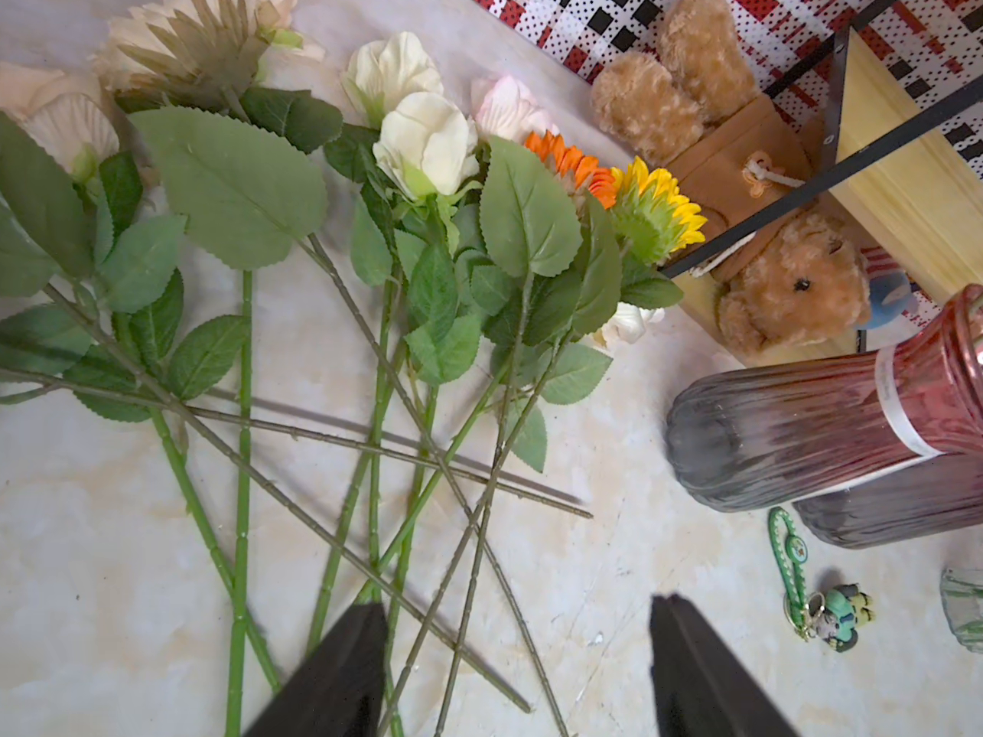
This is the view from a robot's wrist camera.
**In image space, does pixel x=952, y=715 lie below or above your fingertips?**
Below

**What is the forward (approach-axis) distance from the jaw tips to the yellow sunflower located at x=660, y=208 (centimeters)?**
About 32.2 centimeters

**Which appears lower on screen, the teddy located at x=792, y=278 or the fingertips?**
The fingertips

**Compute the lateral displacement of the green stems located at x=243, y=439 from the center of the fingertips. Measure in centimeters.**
14.4 centimeters to the left

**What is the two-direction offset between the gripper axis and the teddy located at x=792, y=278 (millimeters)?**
233 millimeters to the right, then 69 millimeters down

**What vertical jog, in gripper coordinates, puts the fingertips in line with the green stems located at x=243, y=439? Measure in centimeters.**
8.0 centimeters down

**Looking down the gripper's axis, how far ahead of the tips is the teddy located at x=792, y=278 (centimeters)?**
About 34.7 centimeters

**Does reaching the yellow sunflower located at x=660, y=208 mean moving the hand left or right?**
Right

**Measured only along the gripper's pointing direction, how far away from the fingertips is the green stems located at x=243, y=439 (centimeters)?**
About 15.7 centimeters

